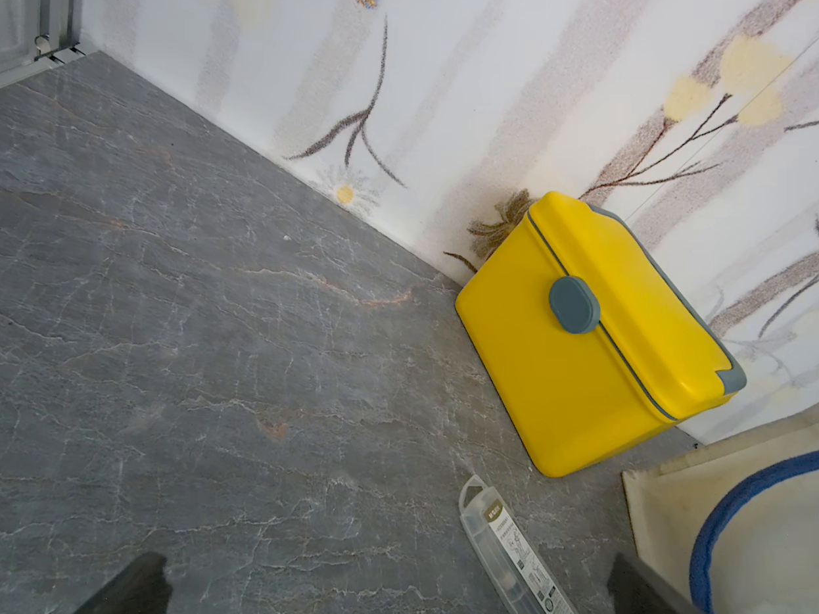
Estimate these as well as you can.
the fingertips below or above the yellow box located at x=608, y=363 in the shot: below
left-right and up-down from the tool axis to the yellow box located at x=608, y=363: 0.172 m to the right, 0.094 m down
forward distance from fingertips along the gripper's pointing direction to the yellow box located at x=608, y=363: 0.234 m
